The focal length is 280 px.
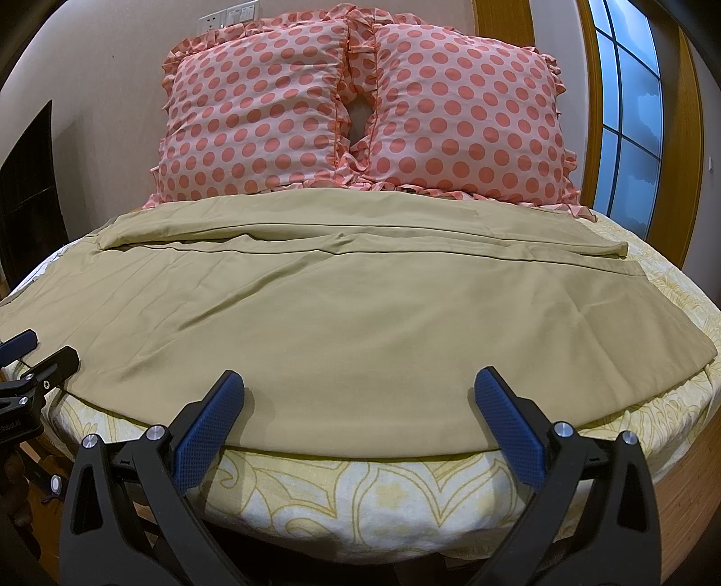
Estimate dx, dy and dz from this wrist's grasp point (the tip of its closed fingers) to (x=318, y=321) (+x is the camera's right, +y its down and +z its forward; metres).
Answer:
(-0.024, -0.022, 0.024)

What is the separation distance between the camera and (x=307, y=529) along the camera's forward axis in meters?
0.065

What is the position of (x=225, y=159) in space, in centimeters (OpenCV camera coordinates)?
(-25.2, -25.3, 43.4)

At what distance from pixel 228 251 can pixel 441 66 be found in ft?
1.486

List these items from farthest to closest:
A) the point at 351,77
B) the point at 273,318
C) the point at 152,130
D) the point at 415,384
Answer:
the point at 152,130, the point at 351,77, the point at 273,318, the point at 415,384

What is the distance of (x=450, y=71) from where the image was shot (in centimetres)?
34.5

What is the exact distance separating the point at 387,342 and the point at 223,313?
100mm

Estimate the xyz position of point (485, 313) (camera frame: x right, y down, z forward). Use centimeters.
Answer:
(7.3, 1.1, 15.1)

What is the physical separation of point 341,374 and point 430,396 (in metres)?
0.040

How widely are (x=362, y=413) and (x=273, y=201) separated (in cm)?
32.6

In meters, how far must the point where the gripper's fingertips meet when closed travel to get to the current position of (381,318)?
0.036

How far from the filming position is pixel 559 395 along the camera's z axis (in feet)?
0.319

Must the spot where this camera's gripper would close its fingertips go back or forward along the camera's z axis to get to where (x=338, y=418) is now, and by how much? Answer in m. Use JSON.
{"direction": "back", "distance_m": 0.029}

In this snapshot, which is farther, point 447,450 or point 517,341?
point 517,341

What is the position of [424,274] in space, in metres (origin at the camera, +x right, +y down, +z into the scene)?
(0.045, -0.014, 0.193)

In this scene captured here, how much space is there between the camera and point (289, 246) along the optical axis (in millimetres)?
240

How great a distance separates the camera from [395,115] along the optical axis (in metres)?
0.408

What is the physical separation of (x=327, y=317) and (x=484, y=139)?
0.407 metres

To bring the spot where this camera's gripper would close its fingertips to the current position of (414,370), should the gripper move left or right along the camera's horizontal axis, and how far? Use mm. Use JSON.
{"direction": "right", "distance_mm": 24}

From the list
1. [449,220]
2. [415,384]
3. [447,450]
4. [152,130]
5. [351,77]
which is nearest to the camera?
[447,450]

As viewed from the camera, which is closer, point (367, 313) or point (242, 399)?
point (242, 399)

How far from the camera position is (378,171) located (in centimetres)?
44.9

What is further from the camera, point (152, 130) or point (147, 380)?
point (152, 130)

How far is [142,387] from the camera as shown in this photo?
0.102 m

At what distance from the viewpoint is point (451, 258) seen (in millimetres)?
212

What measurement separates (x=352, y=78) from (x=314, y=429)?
0.599m

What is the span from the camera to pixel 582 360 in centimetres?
11.1
